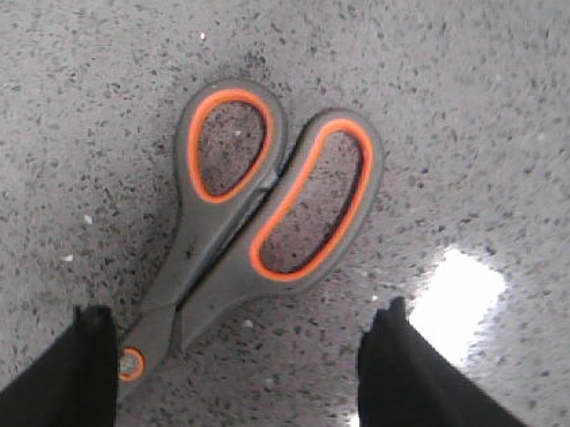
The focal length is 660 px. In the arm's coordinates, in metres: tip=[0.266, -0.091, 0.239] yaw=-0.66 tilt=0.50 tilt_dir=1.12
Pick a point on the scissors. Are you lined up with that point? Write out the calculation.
Scissors: at (212, 270)
Going straight down, the gripper lands at: (270, 305)
Error right in the picture: about -0.020 m
Error up in the picture: about 0.011 m
Picture right, in the arm's axes = (cos(yaw), sin(yaw)) = (cos(-0.66), sin(-0.66)) = (0.790, -0.613)
Picture up, in the arm's axes = (-sin(yaw), cos(yaw)) = (0.613, 0.790)
Move = error right * picture right + error up * picture up = -0.020 * (0.790, -0.613) + 0.011 * (0.613, 0.790) = (-0.009, 0.021) m
Target = tip + move = (0.266, -0.091) + (-0.009, 0.021) = (0.257, -0.070) m
Distance to move = sqrt((-0.009)^2 + 0.021^2) = 0.023 m
Lined up (within 0.02 m)? 0.023 >= 0.02, so no
